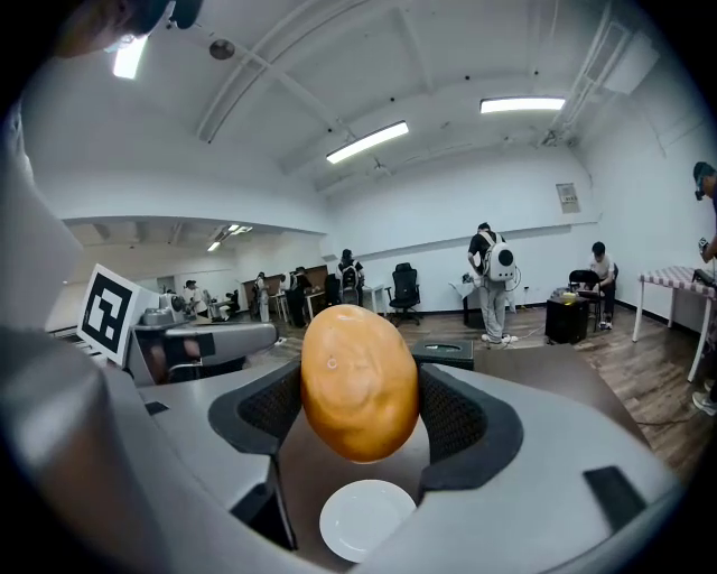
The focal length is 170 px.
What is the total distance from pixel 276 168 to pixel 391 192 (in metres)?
2.572

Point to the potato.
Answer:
(360,381)

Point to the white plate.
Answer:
[364, 517]

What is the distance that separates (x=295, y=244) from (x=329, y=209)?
5.959ft

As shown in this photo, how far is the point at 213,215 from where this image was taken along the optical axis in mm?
2037

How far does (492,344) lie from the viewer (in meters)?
1.890

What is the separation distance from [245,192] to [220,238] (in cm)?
390.1

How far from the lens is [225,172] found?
2.110 meters

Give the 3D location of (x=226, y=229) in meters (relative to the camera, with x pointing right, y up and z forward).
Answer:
(-4.329, 1.748, 4.632)

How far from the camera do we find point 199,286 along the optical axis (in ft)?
18.915

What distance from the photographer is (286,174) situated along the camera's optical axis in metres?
3.193

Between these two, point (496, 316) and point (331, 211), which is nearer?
point (496, 316)

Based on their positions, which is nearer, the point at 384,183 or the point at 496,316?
the point at 496,316

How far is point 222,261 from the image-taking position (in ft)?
21.834

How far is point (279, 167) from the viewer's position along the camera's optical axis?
3055 mm

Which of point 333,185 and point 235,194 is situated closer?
point 235,194

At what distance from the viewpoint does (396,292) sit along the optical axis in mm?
3625

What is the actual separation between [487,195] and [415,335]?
9.924 feet

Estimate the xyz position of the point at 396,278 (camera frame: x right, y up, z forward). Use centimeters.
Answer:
(80.4, 9.0, 367.1)
